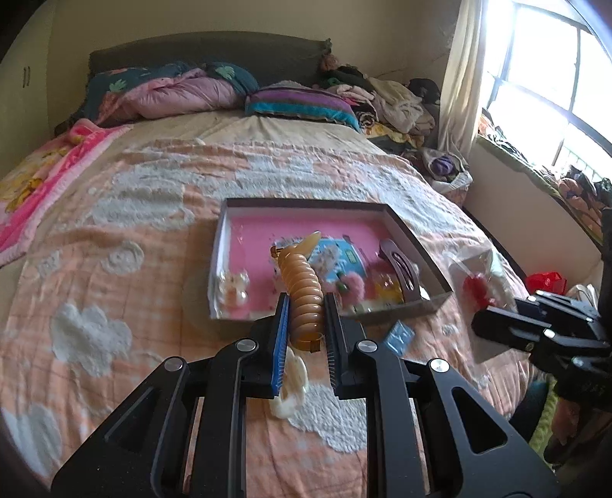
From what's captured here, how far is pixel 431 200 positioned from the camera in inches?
23.32

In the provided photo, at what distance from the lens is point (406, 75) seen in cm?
167.3

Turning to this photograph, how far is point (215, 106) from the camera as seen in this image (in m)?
1.027

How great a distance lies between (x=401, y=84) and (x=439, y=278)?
2064mm

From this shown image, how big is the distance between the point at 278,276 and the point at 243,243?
0.267ft

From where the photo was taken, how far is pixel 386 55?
5.337 feet

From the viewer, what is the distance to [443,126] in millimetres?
1467

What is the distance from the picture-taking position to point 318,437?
16.8cm

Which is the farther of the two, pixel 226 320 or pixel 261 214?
pixel 261 214

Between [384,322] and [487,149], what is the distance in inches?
72.70

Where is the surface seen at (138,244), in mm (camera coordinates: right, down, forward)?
(-250, -6, 289)

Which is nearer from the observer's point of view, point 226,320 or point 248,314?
point 226,320

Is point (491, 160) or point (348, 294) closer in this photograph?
point (348, 294)

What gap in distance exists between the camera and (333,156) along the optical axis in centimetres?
70.2

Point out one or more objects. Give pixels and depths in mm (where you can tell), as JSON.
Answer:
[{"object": "small blue packet", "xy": [398, 338], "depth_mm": 240}, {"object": "blue card", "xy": [341, 262]}, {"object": "headboard", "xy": [275, 60], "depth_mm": 1456}, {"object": "tan ribbed hair clip", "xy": [303, 291], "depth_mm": 118}, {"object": "brown hair clip", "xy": [402, 268], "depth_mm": 303}, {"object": "open box", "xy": [416, 245], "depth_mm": 357}]

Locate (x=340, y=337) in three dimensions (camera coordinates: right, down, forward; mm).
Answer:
(13, 33, 84)

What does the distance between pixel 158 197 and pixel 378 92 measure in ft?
5.991

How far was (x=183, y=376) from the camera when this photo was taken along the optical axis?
60 millimetres
